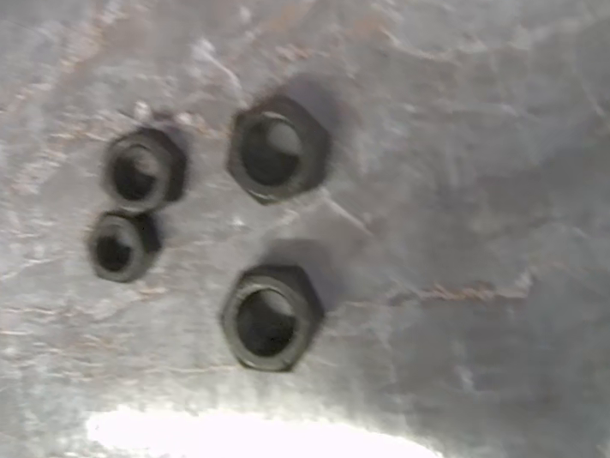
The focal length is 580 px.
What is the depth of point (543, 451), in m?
0.138
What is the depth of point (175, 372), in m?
0.166
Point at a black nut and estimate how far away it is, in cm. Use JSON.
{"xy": [273, 310], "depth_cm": 15.3}
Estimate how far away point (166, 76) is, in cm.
16.5
